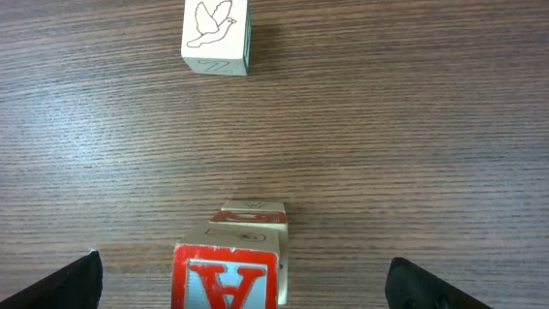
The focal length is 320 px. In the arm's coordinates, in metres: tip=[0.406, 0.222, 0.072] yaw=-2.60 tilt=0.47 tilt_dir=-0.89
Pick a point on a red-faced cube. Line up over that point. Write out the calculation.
Red-faced cube: at (226, 254)
Spot straight below the gripper: (243, 272)
Error right in the image: about -0.003 m
Error up in the image: about 0.008 m
Image right, in the arm's axes = (cos(yaw), sin(yaw)) = (cos(-2.60), sin(-2.60)) = (-0.857, -0.516)
Image up, in the arm's axes = (-sin(yaw), cos(yaw)) = (0.516, -0.857)
Move = error right * image right + error up * image up = -0.003 * (-0.857, -0.516) + 0.008 * (0.516, -0.857) = (0.007, -0.005) m
Goal = tip + move = (0.406, 0.222) + (0.007, -0.005) = (0.413, 0.217) m
Length of the move = sqrt(0.007^2 + (-0.005)^2) = 0.009 m
Lined up to begin with (within 0.02 m)? 0.009 < 0.02, so yes
